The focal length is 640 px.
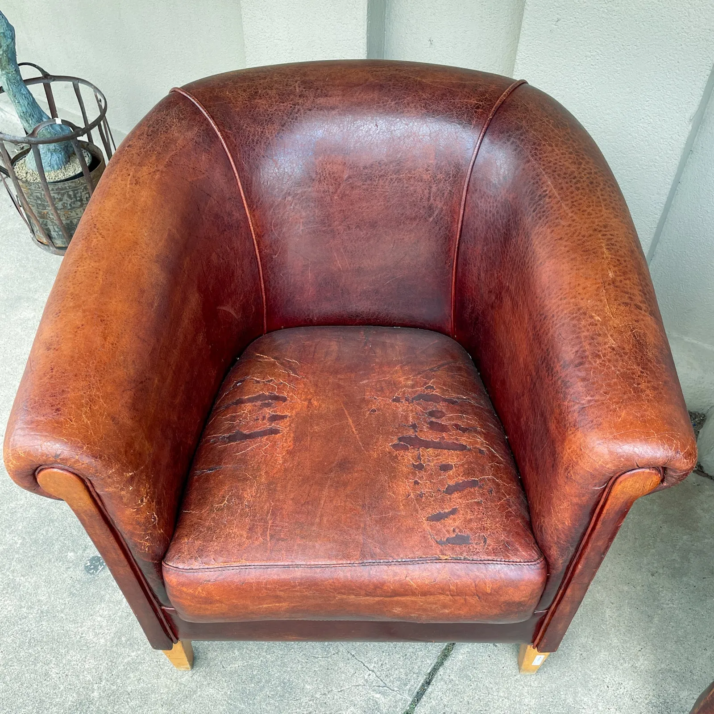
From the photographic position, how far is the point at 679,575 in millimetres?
1383

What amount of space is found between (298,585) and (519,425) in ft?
1.40

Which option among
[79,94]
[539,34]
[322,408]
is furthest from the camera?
[79,94]

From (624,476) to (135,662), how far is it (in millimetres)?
997

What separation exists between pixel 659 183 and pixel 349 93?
72 cm

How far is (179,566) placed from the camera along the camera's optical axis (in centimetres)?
93

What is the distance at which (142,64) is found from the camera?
2238 mm

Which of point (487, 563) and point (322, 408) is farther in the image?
point (322, 408)

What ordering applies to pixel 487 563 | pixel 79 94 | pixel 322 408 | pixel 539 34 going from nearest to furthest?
pixel 487 563 → pixel 322 408 → pixel 539 34 → pixel 79 94

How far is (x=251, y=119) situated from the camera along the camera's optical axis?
1.15 meters

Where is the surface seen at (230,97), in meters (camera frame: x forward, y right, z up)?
(1.16, -0.23, 0.47)

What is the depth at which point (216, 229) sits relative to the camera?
1.14 m

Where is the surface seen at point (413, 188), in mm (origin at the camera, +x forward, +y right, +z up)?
(1173, 105, 309)

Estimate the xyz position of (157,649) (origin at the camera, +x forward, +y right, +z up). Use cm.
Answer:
(122, -38, -56)

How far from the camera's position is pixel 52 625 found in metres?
1.30

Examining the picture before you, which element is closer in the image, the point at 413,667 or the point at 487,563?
the point at 487,563

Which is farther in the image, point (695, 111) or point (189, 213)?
point (695, 111)

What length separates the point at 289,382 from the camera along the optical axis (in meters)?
1.17

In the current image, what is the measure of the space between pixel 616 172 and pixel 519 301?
0.60m

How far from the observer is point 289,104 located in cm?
116

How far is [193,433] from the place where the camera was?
1077 mm

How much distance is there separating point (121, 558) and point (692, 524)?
1249 millimetres

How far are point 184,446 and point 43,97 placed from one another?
2.39 metres
